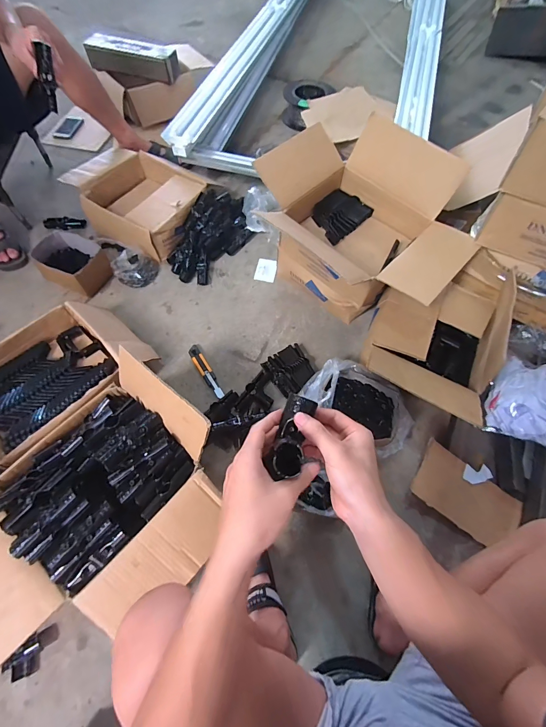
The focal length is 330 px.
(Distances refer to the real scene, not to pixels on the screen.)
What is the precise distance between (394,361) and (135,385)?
0.59 meters

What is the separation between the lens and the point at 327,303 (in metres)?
1.03

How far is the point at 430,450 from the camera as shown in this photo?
30.42 inches

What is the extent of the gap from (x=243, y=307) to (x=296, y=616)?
80.0 centimetres

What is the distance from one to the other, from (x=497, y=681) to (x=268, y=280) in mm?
987

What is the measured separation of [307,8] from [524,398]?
8.477 ft

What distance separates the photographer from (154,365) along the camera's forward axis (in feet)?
3.09

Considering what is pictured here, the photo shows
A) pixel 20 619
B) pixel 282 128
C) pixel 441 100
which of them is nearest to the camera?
pixel 20 619

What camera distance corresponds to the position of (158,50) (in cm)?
130.5

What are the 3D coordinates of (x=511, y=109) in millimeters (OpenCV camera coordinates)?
(1119, -1194, 1540)

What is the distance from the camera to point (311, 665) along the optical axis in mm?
631

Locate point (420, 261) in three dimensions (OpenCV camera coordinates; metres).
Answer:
(0.346, -0.240, 0.768)

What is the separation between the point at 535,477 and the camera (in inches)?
30.95

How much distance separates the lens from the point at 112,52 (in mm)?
1306

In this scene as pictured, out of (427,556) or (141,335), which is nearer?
(427,556)

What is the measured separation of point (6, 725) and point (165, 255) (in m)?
1.14

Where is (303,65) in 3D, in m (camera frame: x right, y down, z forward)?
(0.157, -1.549, 1.703)

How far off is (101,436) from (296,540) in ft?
1.58

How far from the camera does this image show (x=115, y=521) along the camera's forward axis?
62.1 cm

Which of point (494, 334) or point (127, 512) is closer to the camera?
point (127, 512)

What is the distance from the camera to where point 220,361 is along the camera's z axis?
947mm

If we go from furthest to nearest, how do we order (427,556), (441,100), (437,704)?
1. (441,100)
2. (437,704)
3. (427,556)

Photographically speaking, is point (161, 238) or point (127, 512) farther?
point (161, 238)
